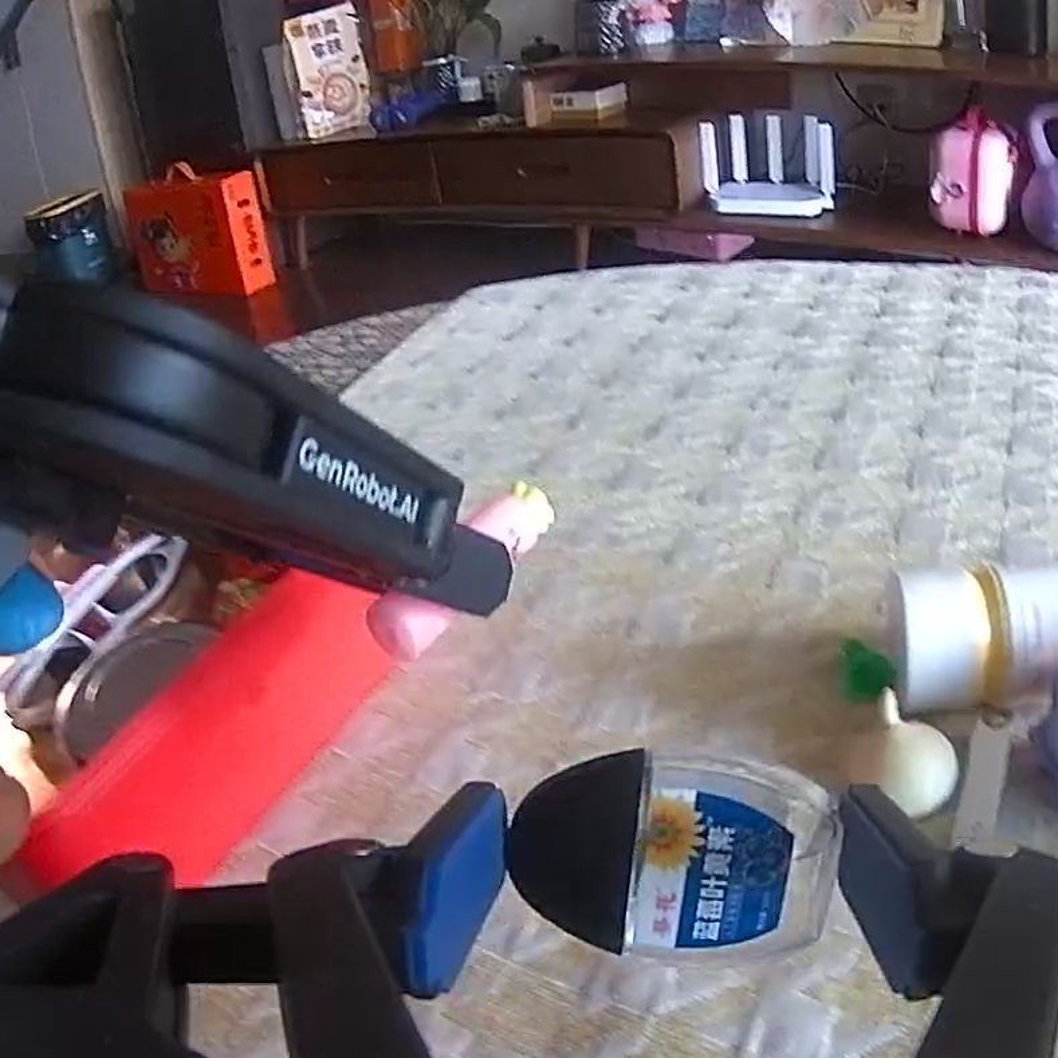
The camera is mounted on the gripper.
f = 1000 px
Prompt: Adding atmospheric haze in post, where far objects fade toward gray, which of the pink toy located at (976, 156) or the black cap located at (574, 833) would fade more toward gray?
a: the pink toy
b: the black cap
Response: a

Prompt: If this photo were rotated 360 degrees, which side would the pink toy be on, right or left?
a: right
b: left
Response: a

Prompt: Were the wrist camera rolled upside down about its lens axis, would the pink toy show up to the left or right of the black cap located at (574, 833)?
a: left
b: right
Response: a

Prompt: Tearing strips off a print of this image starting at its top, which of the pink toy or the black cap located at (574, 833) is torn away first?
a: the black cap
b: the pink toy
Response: b

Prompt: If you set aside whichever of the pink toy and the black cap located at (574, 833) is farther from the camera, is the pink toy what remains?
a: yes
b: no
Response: b

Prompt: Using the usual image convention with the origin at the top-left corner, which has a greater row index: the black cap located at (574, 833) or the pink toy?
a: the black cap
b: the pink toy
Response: a

